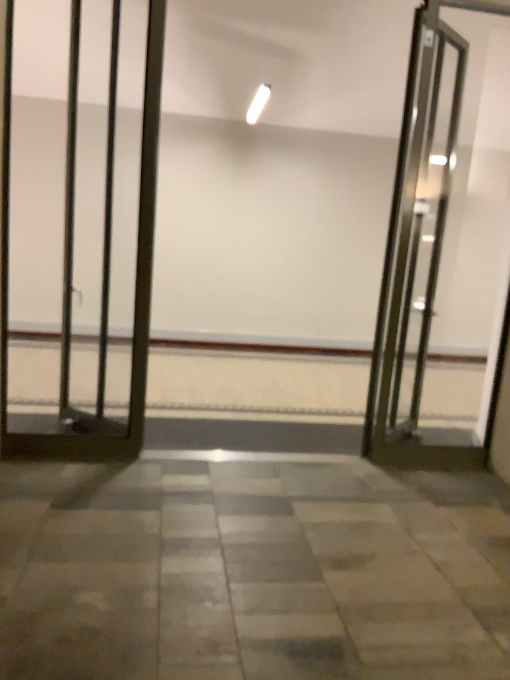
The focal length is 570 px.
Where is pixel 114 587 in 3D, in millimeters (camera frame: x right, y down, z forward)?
(-597, 1086, 2453)

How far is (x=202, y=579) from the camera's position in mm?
2574

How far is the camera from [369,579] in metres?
2.70

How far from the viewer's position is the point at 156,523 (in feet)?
9.94

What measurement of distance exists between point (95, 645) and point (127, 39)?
407 cm

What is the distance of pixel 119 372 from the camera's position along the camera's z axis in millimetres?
4230

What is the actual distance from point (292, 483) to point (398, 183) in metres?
2.09

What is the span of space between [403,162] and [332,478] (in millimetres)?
2137

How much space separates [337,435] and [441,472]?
0.85 meters

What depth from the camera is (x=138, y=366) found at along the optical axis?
379 cm

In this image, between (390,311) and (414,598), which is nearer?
(414,598)

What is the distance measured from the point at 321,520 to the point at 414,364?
1.90 meters

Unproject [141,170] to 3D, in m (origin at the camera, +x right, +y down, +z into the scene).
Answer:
(-0.71, -1.02, 3.60)

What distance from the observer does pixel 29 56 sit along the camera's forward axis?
3.54 meters

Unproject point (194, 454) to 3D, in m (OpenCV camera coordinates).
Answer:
(-0.42, 0.85, 4.02)

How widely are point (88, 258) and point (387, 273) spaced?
80.2 inches

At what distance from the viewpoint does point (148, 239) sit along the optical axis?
3639mm

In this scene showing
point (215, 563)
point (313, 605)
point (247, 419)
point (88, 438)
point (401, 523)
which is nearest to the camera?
point (313, 605)

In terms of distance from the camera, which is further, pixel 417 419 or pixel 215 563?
pixel 417 419

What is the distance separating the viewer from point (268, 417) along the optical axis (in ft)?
15.8

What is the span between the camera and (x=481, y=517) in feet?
11.3

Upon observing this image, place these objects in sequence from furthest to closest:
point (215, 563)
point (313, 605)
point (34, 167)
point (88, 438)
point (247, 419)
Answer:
point (247, 419), point (88, 438), point (34, 167), point (215, 563), point (313, 605)

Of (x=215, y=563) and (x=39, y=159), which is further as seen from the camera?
(x=39, y=159)
